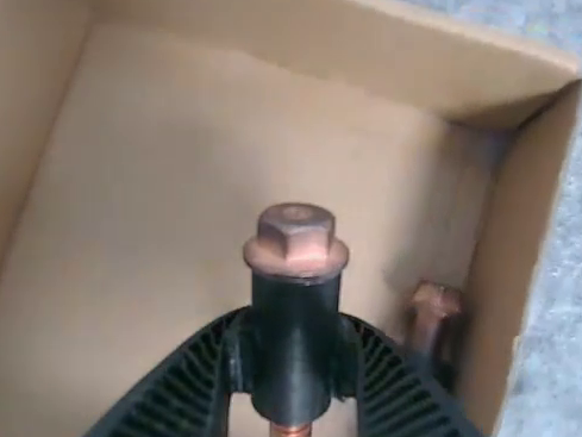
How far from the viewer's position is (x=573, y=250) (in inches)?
6.93

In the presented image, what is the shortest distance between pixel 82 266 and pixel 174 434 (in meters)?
0.108

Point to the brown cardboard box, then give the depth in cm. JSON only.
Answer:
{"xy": [287, 19], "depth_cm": 15.4}

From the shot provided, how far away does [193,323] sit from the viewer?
0.177m

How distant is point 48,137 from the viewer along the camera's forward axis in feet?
0.607

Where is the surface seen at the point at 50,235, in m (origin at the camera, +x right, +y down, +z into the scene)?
(-0.079, 0.006, 0.183)

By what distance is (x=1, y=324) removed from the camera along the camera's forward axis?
7.08 inches

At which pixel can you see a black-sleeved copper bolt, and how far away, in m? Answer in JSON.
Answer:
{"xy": [292, 294], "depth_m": 0.104}

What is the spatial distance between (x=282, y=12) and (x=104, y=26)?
0.075 m

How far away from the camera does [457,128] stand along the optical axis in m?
0.182

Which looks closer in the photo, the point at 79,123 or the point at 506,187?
the point at 506,187

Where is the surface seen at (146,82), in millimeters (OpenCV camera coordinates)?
(-50, -47, 190)

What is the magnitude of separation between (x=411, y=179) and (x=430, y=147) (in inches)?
0.52

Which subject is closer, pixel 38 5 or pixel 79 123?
pixel 38 5

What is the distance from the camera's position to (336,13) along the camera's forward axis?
0.143m

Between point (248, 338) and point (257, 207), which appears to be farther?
point (257, 207)

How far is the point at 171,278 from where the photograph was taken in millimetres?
180

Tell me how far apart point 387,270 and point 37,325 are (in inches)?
4.53

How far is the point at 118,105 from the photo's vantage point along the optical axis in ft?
0.619
